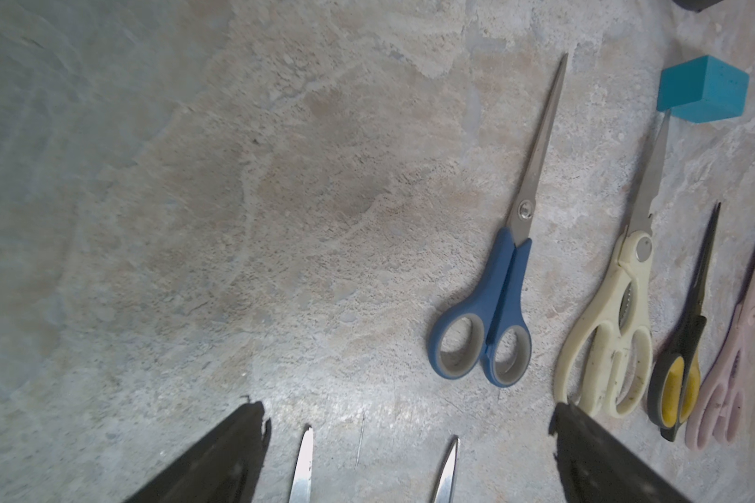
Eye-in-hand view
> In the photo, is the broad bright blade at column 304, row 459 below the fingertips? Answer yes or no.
Yes
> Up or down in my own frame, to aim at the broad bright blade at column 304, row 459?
Down
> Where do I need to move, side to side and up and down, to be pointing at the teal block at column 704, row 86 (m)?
Right 0.173m, up 0.081m
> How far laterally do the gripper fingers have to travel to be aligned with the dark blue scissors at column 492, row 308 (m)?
Right 0.042m
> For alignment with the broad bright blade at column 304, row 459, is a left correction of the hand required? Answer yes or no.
Yes
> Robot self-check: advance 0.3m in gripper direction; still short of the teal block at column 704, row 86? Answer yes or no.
No
